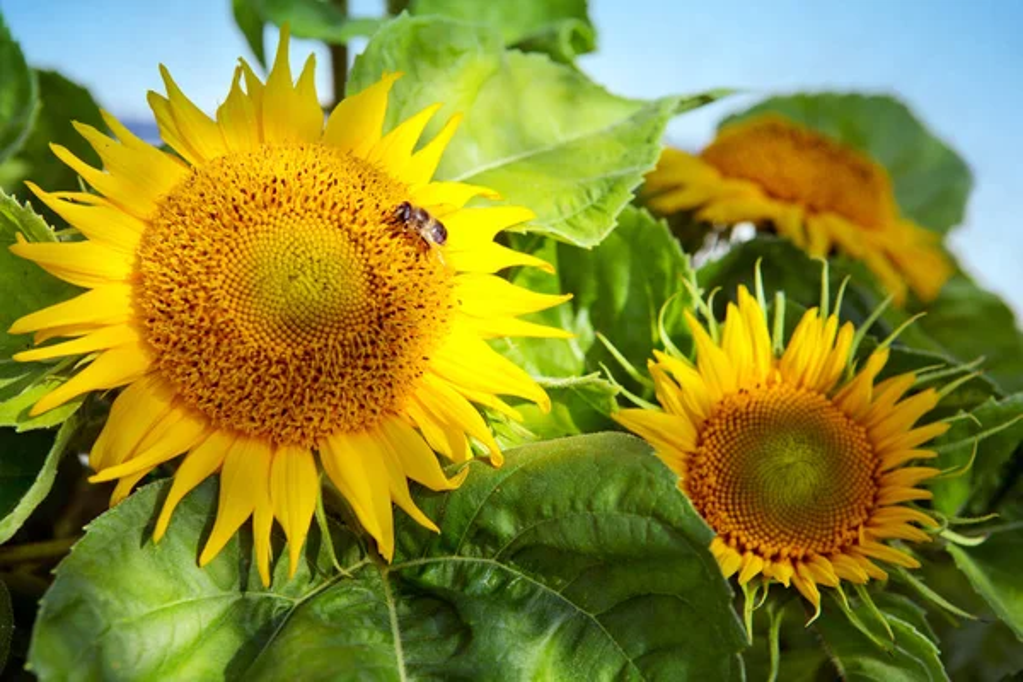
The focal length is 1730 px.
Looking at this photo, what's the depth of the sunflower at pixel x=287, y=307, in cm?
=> 43.3 centimetres
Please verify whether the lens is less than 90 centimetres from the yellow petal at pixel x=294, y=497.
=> yes
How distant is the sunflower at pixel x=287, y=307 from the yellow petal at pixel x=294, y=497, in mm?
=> 47 millimetres
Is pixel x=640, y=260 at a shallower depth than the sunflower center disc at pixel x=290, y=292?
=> no
